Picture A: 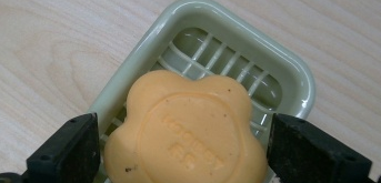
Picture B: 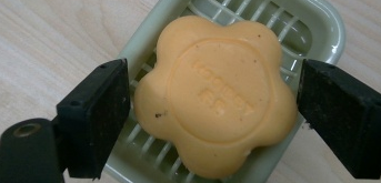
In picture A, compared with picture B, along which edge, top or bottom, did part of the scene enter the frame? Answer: top
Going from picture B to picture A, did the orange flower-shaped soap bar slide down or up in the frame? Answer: down
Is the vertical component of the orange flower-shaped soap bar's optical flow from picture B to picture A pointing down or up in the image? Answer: down
